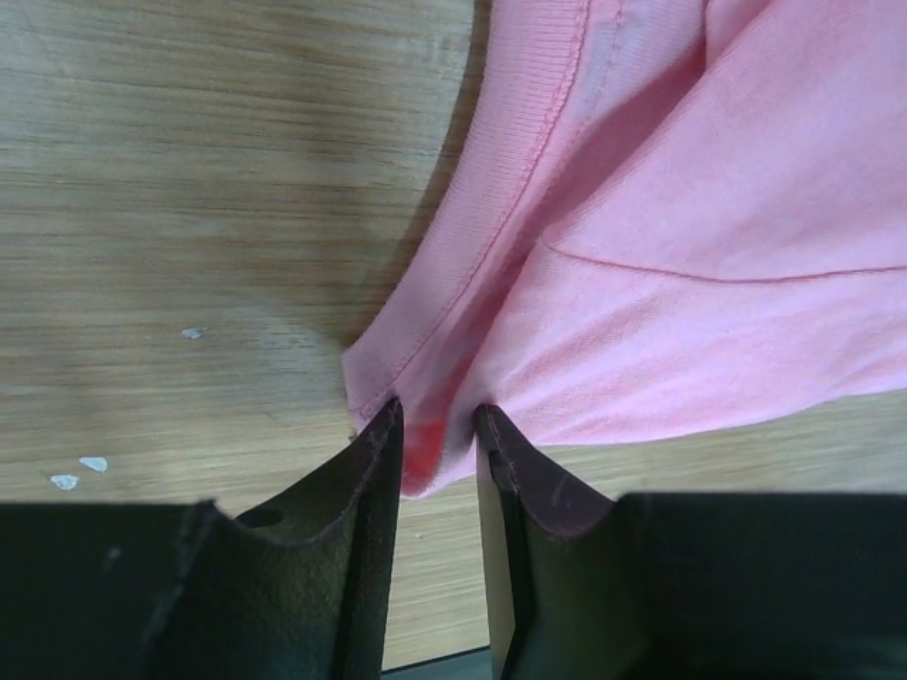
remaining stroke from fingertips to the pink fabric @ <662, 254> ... 1.4 cm
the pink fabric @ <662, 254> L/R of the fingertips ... right
